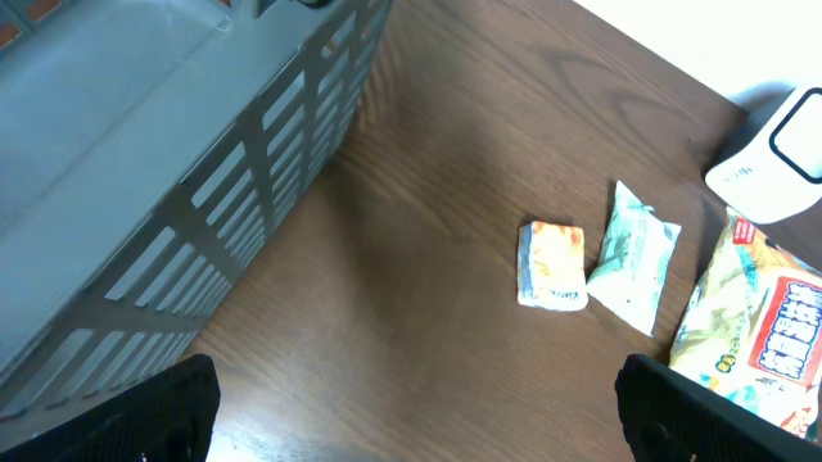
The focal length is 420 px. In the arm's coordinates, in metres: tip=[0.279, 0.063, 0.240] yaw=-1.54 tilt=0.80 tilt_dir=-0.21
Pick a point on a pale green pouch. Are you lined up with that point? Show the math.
Pale green pouch: pixel (626, 281)
Spot straight below the gripper: (335, 371)
Error right in the picture: about 0.242 m
Error up in the picture: about 0.077 m
Picture right, in the arm's axes = (cos(yaw), sin(yaw)) = (cos(-1.54), sin(-1.54)) = (0.031, -1.000)
Picture up, in the arm's axes = (-sin(yaw), cos(yaw)) = (1.000, 0.031)
Move = error right * picture right + error up * picture up = 0.242 * (0.031, -1.000) + 0.077 * (1.000, 0.031) = (0.085, -0.240) m
New position = tip + move = (0.279, 0.063) + (0.085, -0.240) = (0.364, -0.177) m
Length of the move = sqrt(0.085^2 + (-0.240)^2) = 0.255 m
Lined up (within 0.02 m)? 0.255 >= 0.02, so no
